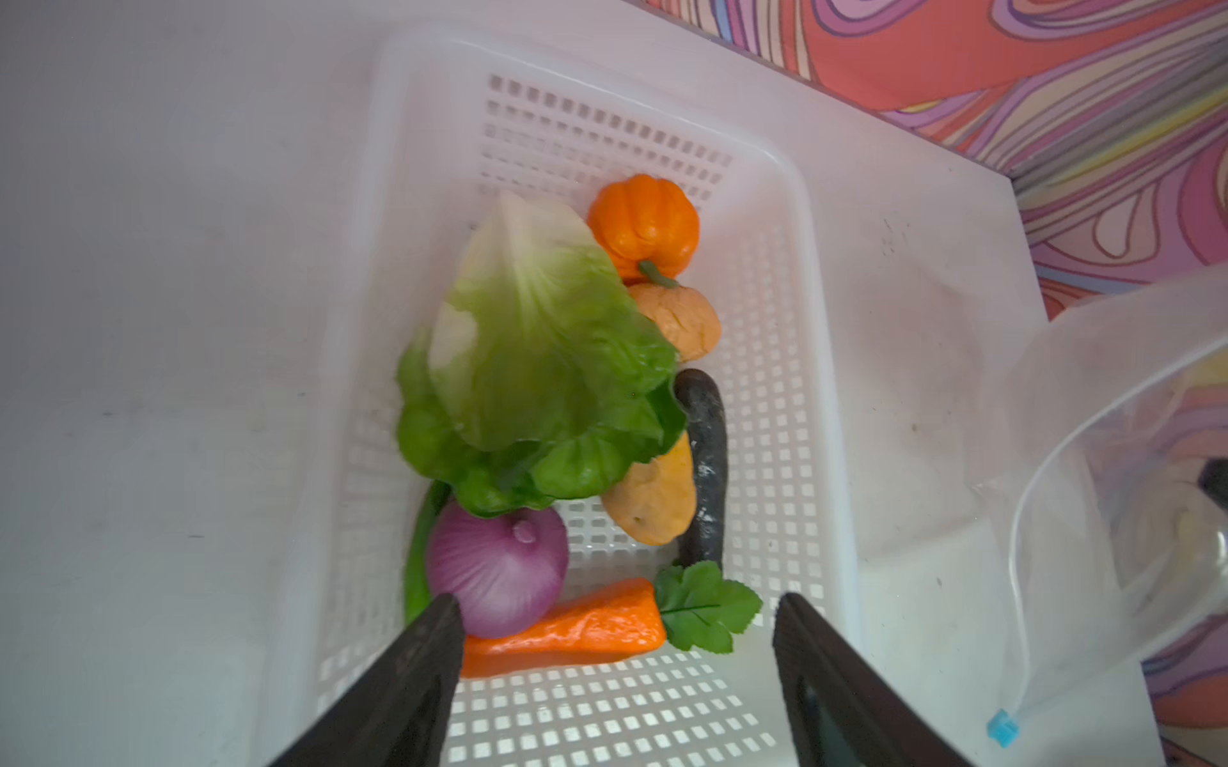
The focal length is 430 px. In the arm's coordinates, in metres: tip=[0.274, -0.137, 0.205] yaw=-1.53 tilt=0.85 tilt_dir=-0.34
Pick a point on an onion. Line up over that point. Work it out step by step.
Onion: pixel (496, 563)
Spot straight below the gripper: (509, 568)
Offset right in the picture ≈ -0.006 m
Offset up in the picture ≈ 0.002 m
Picture right, in the arm's axes = (cos(yaw), sin(yaw)) = (cos(-1.53), sin(-1.53)) = (0.041, -0.999)
Picture up, in the arm's axes = (-sin(yaw), cos(yaw)) = (0.999, 0.041)
Move = offset right · picture right + offset up · picture up = -0.006 · (0.041, -0.999) + 0.002 · (0.999, 0.041) = (0.002, 0.006) m
Target = tip + move = (0.274, -0.137) + (0.002, 0.006) = (0.276, -0.131) m
Length of the move = √(0.002² + 0.006²) = 0.006 m
Lined up already (within 0.02 m)? 0.006 < 0.02, so yes
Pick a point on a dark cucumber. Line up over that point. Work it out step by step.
Dark cucumber: pixel (701, 544)
Spot straight below the gripper: (509, 568)
Offset right in the picture ≈ 0.130 m
Offset up in the picture ≈ 0.007 m
Picture right, in the arm's axes = (cos(yaw), sin(yaw)) = (cos(-1.53), sin(-1.53)) = (0.041, -0.999)
Picture up, in the arm's axes = (-sin(yaw), cos(yaw)) = (0.999, 0.041)
Move = offset right · picture right + offset up · picture up = 0.130 · (0.041, -0.999) + 0.007 · (0.999, 0.041) = (0.012, -0.130) m
Target = tip + move = (0.274, -0.137) + (0.012, -0.130) = (0.286, -0.267) m
Length of the move = √(0.012² + (-0.130)²) = 0.131 m
Lined up already (within 0.02 m)? 0.131 ≥ 0.02, so no
